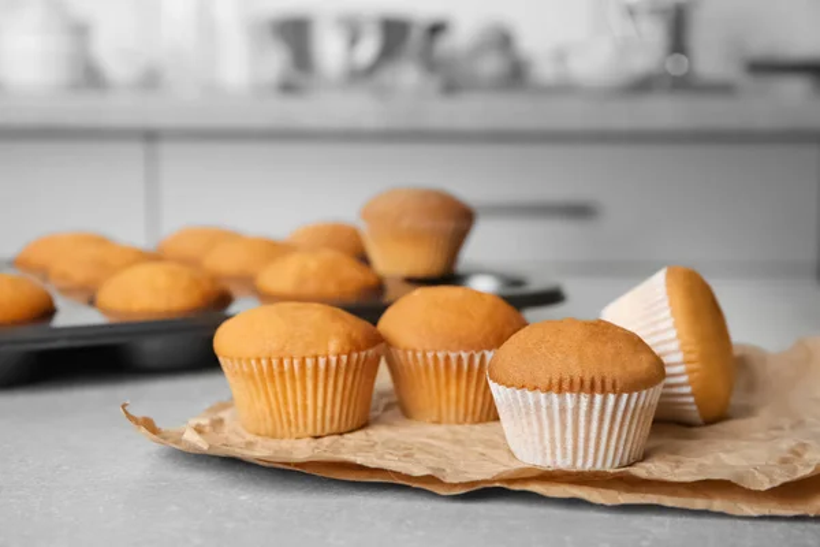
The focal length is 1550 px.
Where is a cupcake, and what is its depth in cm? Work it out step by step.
Position in the image: (576, 394)
Edge pixels: (489, 384), (656, 404)
Span in pixels = sqrt((656 - 489)^2 + (404 - 384)^2) = 168 px
Real span: about 6.7 cm
Distance from the camera = focal length * real span / span in pixels = 1550 * 6.7 / 168 = 61.8 cm
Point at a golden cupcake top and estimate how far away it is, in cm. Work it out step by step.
Position in the image: (577, 358)
Edge pixels: (494, 357), (662, 361)
Span in pixels = sqrt((662 - 494)^2 + (361 - 357)^2) = 168 px
Real span: about 6.8 cm
Distance from the camera = focal length * real span / span in pixels = 1550 * 6.8 / 168 = 62.7 cm
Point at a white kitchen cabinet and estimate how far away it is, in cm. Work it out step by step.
Position in the image: (536, 177)
Edge pixels: (159, 177), (815, 209)
Span in pixels = sqrt((815 - 159)^2 + (209 - 177)^2) = 657 px
Real span: about 79.9 cm
Distance from the camera = focal length * real span / span in pixels = 1550 * 79.9 / 657 = 188.5 cm
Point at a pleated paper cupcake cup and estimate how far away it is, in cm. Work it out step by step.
Position in the image: (576, 427)
Edge pixels: (502, 423), (648, 430)
Span in pixels = sqrt((648 - 502)^2 + (430 - 423)^2) = 146 px
Real span: about 5.8 cm
Distance from the camera = focal length * real span / span in pixels = 1550 * 5.8 / 146 = 61.6 cm
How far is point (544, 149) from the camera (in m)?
1.88
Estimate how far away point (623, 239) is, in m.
1.90
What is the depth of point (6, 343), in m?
0.76
